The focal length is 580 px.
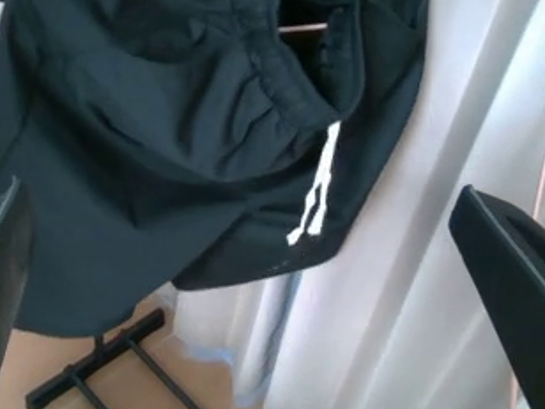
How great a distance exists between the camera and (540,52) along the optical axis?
58.9 centimetres

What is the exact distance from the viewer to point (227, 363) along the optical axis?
1.308 m

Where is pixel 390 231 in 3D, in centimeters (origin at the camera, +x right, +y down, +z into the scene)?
(17.0, 4.0, 86.4)

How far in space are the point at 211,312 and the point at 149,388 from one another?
0.220m

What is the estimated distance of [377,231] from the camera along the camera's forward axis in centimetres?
87.3

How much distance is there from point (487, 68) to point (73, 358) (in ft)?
3.409

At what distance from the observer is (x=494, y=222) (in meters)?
0.130

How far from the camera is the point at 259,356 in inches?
47.05

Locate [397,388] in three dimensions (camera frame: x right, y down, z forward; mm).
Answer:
(222, 334, 1044)

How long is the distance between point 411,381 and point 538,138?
0.529 meters

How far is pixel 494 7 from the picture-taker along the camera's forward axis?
59.8cm

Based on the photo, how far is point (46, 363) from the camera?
122.3cm

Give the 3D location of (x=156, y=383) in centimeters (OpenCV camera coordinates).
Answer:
(-26.3, 40.3, 124.0)

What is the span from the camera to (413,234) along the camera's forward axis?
852 millimetres

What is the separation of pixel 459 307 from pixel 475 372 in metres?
0.120

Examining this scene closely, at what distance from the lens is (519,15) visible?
590 millimetres
